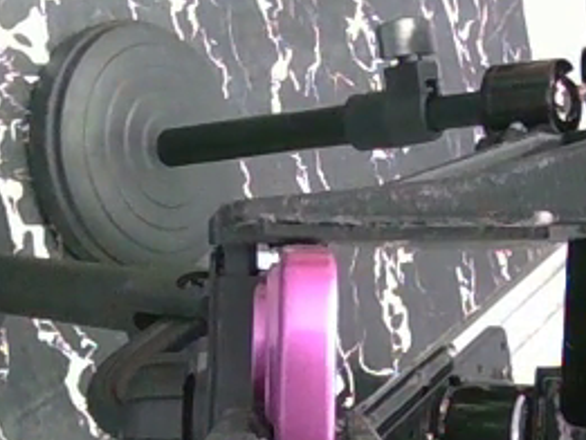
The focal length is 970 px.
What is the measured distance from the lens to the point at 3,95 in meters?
0.382

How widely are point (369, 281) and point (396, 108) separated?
252 mm

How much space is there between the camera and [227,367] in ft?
0.538

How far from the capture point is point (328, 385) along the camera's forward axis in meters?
0.122

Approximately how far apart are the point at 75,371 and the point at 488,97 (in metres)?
0.202

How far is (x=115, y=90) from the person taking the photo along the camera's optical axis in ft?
1.343

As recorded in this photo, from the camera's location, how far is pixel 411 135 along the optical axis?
1.142 ft

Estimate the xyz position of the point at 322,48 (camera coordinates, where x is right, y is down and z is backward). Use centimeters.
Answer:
(1.7, -9.6, -55.9)

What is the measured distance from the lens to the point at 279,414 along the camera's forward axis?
121mm

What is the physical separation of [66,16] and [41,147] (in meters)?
0.061

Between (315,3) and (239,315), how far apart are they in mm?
416

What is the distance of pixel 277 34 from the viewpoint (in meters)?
0.525

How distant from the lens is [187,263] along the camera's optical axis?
0.438 metres

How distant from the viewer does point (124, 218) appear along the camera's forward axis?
1.338 ft

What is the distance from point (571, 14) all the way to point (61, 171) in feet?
1.755

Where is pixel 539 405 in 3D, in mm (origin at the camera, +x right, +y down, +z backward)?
(152, 114, -588)

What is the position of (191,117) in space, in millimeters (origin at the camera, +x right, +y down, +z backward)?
(-45, -45, -445)
